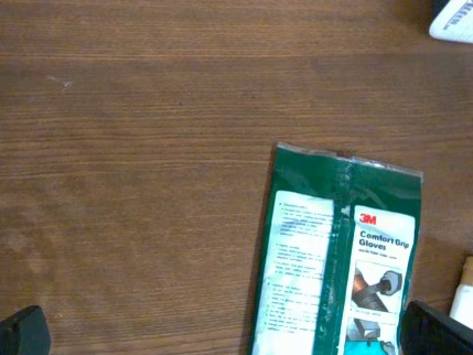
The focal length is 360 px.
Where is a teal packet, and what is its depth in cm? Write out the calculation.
Position in the image: (342, 215)
Opposite edges: (259, 269), (408, 289)
Apparent span = sqrt((408 - 259)^2 + (289 - 269)^2) = 150 px
True span: about 13.2 cm
Depth = focal length * true span / apparent span = 360 * 13.2 / 150 = 31.7 cm
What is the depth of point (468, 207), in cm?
34.2
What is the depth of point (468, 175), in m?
0.35
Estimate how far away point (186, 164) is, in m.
0.32
